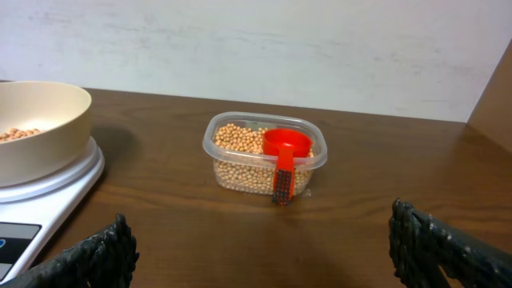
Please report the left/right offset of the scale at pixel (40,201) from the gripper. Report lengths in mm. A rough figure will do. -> 230 to the left
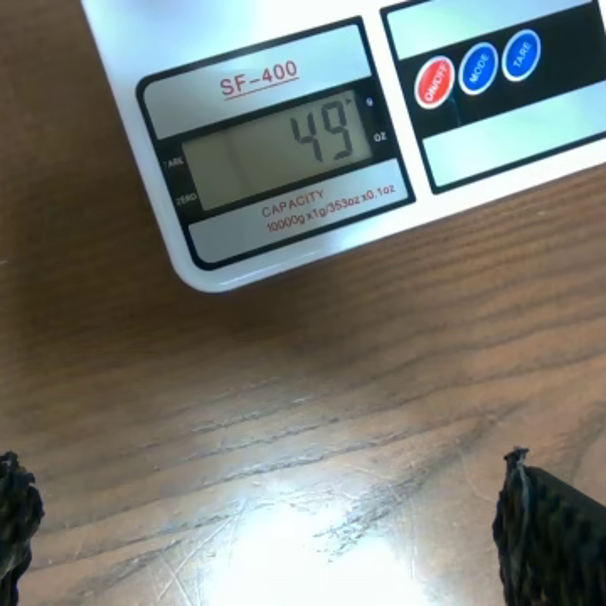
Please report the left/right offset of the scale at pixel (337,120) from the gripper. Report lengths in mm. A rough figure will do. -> 19 to the right
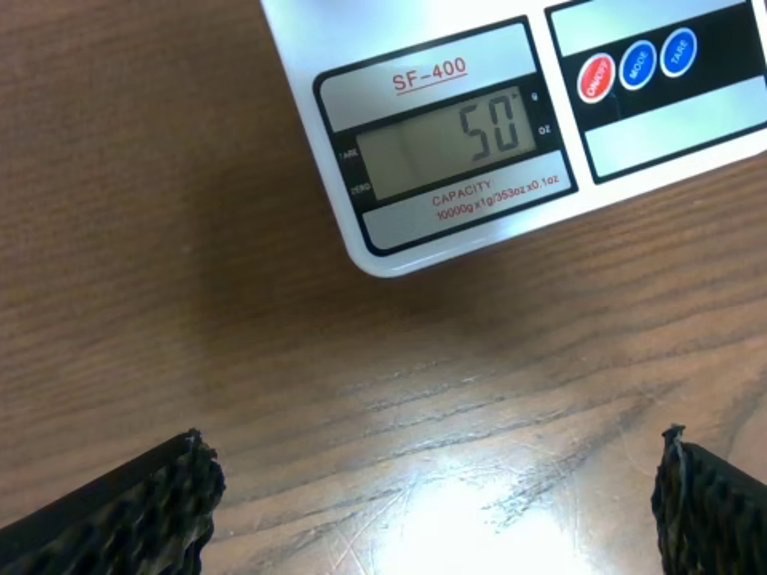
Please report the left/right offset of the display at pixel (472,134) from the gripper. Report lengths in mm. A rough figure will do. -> 10 to the right
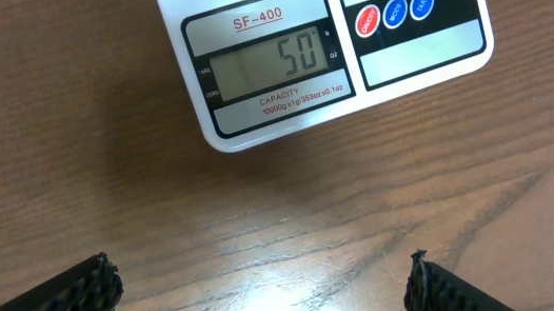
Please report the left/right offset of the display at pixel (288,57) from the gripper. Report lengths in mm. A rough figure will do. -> 11 to the right
